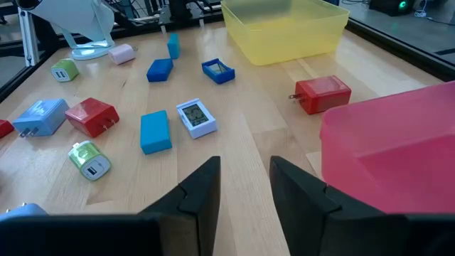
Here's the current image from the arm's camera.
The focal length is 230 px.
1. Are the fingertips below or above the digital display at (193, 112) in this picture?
below
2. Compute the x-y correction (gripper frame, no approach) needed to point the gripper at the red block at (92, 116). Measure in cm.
left by 18.9 cm / down by 3.8 cm
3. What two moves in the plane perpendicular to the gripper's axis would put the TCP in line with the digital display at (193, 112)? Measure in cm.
left by 5.5 cm / down by 3.4 cm
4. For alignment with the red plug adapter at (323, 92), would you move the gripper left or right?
right
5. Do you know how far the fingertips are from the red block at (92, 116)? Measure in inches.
approx. 10.8 in
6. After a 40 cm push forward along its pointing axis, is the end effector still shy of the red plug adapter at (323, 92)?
nope
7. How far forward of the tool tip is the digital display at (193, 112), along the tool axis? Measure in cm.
approx. 20.1 cm
